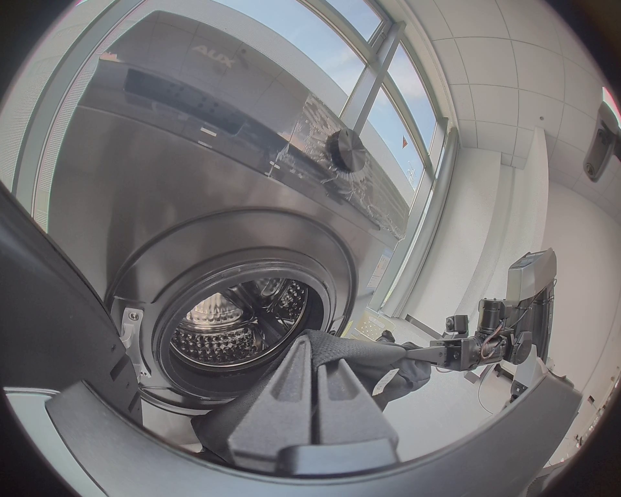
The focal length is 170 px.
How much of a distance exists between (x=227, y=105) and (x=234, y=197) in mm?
86

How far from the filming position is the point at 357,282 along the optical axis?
13.93 inches

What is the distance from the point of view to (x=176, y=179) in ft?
0.374

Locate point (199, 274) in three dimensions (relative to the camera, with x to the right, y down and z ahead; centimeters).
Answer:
(-12.0, 2.9, 16.2)

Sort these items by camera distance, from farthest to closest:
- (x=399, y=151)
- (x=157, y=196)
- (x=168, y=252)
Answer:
(x=399, y=151)
(x=168, y=252)
(x=157, y=196)

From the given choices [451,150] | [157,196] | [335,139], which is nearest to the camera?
[157,196]

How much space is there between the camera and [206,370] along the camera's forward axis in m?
0.271

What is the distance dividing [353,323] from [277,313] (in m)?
0.313

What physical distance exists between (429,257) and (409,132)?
61.17 inches

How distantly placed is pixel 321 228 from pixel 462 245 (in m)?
2.445

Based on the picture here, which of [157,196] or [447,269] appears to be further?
[447,269]

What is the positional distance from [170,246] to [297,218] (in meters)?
0.146

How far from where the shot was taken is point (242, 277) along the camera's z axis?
19.1cm

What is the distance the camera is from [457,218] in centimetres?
177.3

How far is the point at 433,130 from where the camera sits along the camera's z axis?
1.628m

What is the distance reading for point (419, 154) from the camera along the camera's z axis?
5.266 ft

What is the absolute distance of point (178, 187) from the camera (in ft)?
0.386

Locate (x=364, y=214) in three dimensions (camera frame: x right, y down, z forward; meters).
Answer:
(0.091, -0.057, 0.274)

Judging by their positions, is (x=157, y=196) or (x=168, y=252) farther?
(x=168, y=252)

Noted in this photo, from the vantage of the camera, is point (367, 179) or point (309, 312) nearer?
point (367, 179)

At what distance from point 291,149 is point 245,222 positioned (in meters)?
0.092

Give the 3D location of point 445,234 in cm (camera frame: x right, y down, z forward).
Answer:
(180.9, -18.1, 185.5)

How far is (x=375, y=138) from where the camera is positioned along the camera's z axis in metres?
1.111
